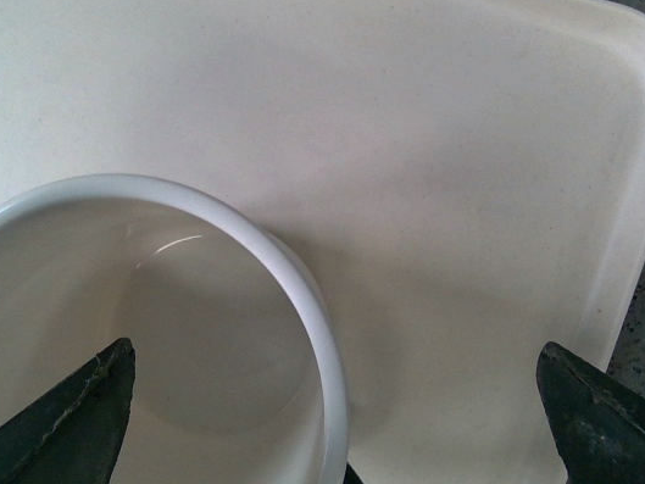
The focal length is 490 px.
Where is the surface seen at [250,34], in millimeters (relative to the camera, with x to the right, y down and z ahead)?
(-27, -78, 182)

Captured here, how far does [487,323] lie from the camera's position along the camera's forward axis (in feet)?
0.58

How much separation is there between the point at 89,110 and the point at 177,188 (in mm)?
115

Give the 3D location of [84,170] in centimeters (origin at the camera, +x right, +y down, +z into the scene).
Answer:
(-9.2, -2.8, 18.2)

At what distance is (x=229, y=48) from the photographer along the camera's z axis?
18.2cm

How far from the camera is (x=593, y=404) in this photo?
0.280 ft

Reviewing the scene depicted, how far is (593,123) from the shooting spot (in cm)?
17.9

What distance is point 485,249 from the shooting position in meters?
0.18

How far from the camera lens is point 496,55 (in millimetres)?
180

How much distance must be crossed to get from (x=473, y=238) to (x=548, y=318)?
39 millimetres

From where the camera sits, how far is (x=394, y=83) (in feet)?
0.59

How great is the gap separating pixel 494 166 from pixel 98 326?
153 mm

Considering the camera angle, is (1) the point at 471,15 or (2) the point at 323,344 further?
(1) the point at 471,15

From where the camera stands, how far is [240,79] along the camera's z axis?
0.597 feet

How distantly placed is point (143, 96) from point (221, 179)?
1.76 inches

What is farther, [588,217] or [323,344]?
[588,217]

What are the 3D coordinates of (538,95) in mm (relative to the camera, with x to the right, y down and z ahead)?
(78, -53, 180)

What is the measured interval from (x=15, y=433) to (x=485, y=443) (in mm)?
155

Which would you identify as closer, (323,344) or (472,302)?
(323,344)

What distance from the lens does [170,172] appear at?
0.595 feet

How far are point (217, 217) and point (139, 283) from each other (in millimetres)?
100
